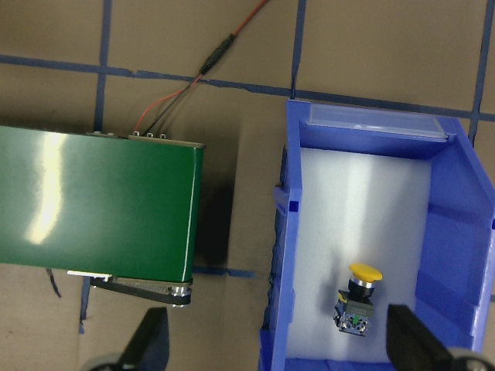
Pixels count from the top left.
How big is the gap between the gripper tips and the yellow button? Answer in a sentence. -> From the fingertips, the distance to the yellow button comes to 29.2 cm.
